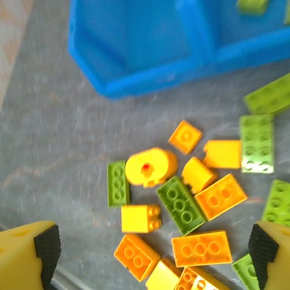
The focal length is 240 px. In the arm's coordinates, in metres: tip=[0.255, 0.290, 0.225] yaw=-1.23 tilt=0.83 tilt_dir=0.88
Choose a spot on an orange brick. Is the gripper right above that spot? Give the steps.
Orange brick: at (202, 247)
Spot straight below the gripper: (242, 210)
Offset right in the image ≈ -0.043 m
Offset up in the image ≈ -0.040 m
Image right, in the arm's axes = (cos(yaw), sin(yaw)) = (cos(-1.23), sin(-1.23)) = (0.334, -0.942)
Image up, in the arm's axes = (-sin(yaw), cos(yaw)) = (0.942, 0.334)
Move = offset right * image right + offset up * image up = -0.043 * (0.334, -0.942) + (-0.040) * (0.942, 0.334) = (-0.052, 0.027) m
Goal = tip + move = (0.255, 0.290) + (-0.052, 0.027) = (0.203, 0.317) m
Distance to move = sqrt((-0.052)^2 + 0.027^2) = 0.059 m
Lined up (within 0.02 m)? 0.059 >= 0.02, so no
